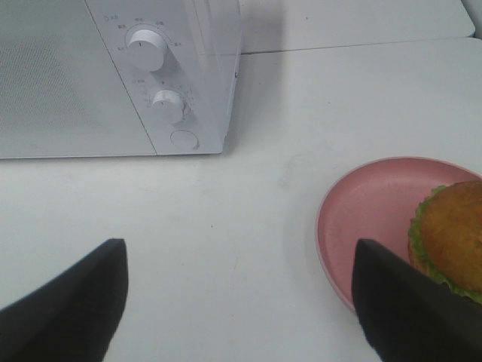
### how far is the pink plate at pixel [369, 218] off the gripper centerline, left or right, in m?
right 0.147 m

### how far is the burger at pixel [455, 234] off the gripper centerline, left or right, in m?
right 0.175 m

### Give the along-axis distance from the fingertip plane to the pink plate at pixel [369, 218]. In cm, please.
26.4 cm

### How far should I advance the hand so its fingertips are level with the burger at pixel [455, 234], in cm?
15.9 cm

